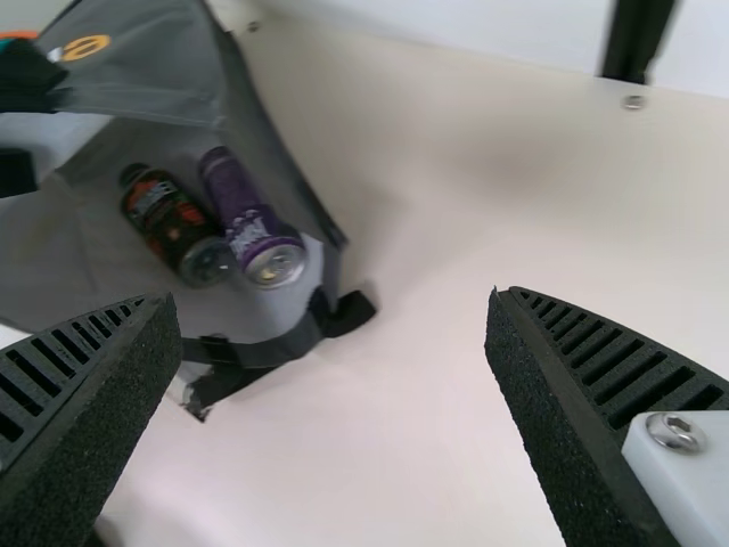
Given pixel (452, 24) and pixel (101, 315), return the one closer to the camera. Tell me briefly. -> Pixel (101, 315), it seems.
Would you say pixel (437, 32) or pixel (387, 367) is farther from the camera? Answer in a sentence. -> It would be pixel (437, 32).
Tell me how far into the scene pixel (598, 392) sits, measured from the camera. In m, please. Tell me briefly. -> 0.075 meters or so.
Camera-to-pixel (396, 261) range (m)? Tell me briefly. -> Approximately 0.400 meters.
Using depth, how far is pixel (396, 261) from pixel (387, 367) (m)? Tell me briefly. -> Close to 0.093 meters.
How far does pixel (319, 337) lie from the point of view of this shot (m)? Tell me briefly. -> Estimated at 0.400 meters.
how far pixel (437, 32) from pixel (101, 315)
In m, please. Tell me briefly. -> 0.436 meters
